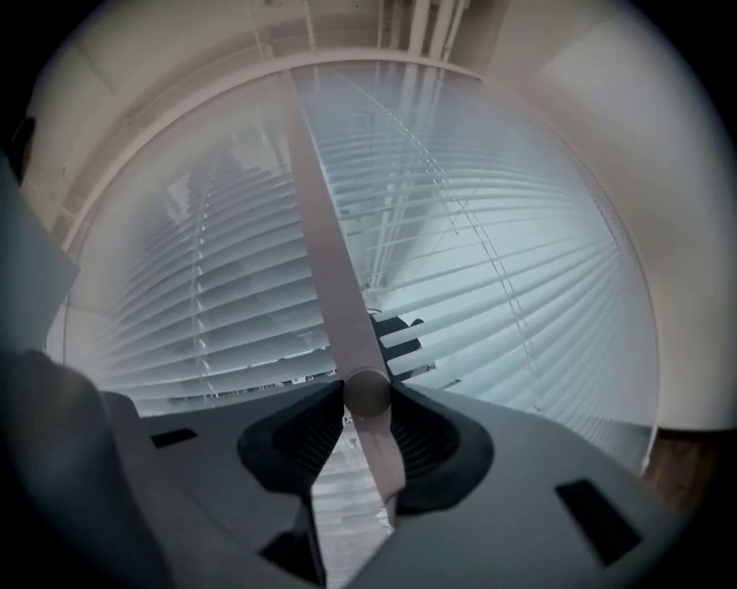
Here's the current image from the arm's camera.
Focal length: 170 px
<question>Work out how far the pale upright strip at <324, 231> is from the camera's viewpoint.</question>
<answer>14 cm</answer>
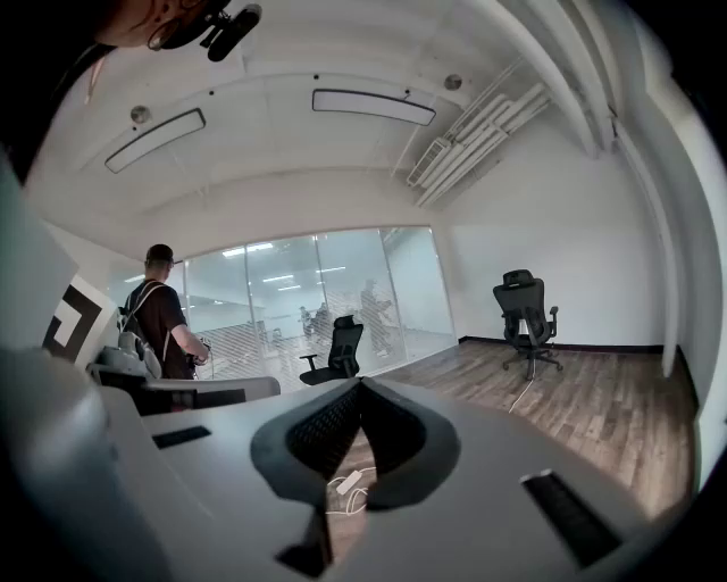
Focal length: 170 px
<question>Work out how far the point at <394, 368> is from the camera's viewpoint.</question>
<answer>263 cm</answer>
